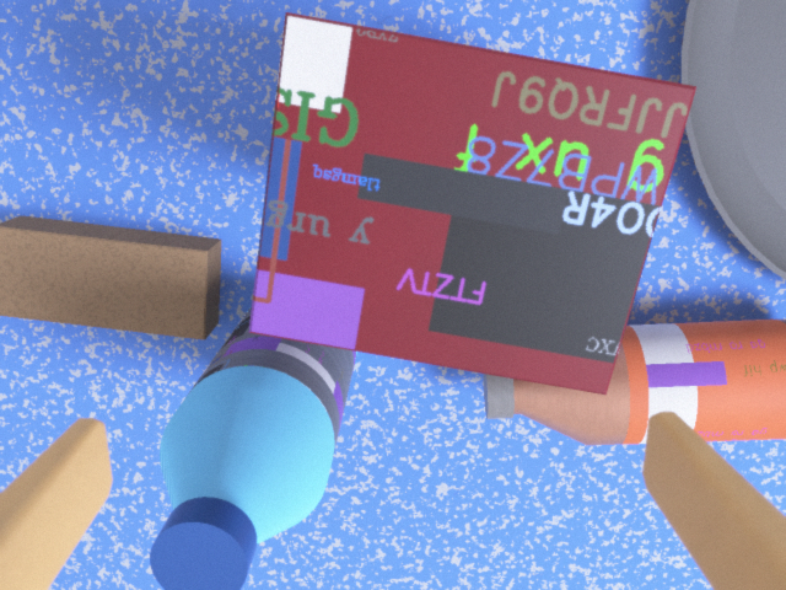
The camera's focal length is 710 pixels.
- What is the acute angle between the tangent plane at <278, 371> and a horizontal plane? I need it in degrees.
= 89
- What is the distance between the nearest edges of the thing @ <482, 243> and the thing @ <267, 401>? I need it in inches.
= 2
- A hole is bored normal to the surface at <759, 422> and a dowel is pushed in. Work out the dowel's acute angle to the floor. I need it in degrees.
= 73
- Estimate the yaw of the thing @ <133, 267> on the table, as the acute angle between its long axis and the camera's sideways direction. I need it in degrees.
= 6
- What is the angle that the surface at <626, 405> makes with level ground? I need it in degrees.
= 7
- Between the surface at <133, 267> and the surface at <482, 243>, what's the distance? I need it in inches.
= 9
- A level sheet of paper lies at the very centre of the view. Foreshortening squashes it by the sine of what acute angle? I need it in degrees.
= 72
